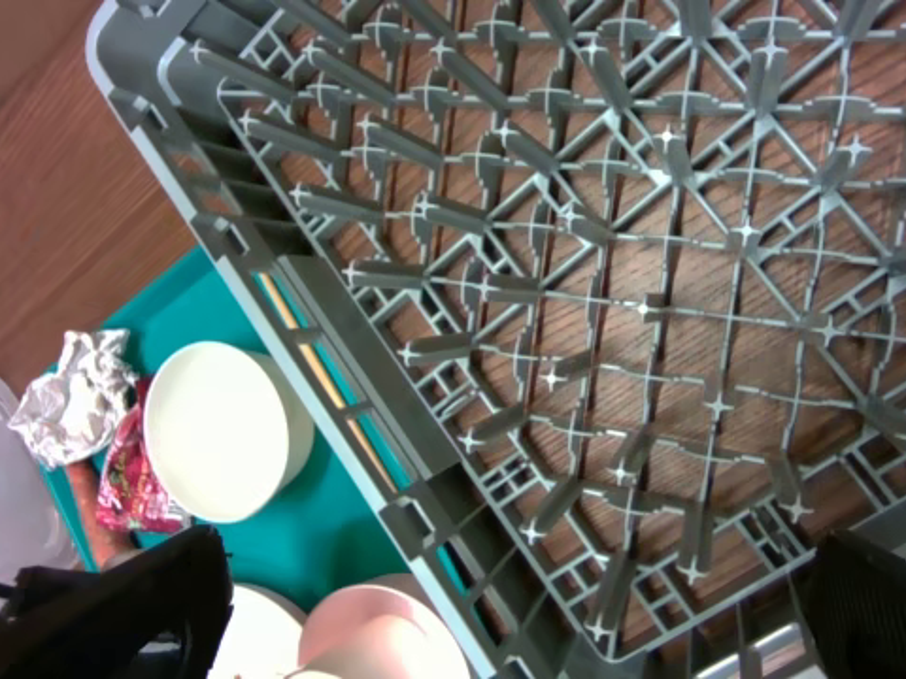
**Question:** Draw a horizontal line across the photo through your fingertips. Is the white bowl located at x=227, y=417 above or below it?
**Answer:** In the photo, the white bowl located at x=227, y=417 is above the fingertips.

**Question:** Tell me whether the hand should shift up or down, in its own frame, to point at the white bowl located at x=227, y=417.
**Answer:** It's down.

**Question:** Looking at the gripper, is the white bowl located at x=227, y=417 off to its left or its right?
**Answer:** Easy: left.

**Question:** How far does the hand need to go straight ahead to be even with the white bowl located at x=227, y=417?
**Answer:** 0.268 m forward.

